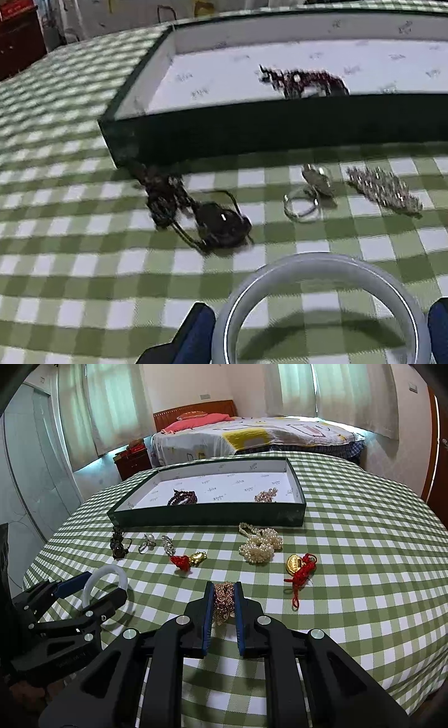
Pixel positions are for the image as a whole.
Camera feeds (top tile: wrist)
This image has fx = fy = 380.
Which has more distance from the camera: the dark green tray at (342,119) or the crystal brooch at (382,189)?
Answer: dark green tray
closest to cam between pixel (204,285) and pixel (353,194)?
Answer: pixel (204,285)
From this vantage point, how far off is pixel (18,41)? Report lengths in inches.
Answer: 71.6
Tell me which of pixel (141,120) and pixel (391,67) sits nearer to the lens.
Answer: pixel (141,120)
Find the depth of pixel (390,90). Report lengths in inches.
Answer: 10.7
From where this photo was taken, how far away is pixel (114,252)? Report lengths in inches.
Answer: 7.4
